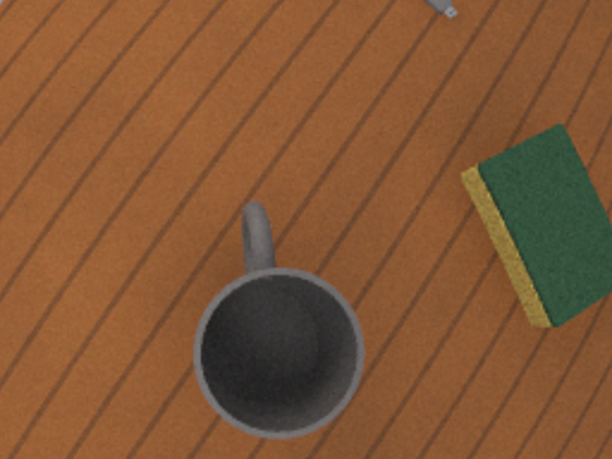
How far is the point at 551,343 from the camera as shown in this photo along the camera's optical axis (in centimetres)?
37.9

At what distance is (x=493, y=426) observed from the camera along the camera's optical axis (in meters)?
0.365

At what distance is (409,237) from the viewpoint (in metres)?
0.374

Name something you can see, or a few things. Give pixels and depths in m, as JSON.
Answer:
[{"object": "sponge", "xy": [548, 225], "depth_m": 0.356}, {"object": "mug", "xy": [276, 345], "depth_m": 0.348}]

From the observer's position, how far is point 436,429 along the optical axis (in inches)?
14.15

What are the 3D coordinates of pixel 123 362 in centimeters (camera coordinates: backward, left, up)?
(-33.7, 10.5, -7.5)

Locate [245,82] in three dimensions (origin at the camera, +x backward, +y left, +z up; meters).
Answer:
(-0.372, 0.037, 0.091)

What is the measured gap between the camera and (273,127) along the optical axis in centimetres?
37.0

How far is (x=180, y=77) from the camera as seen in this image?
14.41 inches

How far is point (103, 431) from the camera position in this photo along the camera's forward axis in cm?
32.9

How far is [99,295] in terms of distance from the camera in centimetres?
34.0
